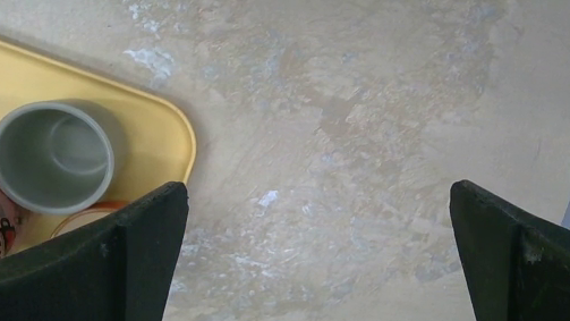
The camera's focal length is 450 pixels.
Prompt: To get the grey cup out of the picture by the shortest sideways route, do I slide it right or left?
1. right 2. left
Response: 2.

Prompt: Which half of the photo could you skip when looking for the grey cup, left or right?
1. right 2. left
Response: 1.

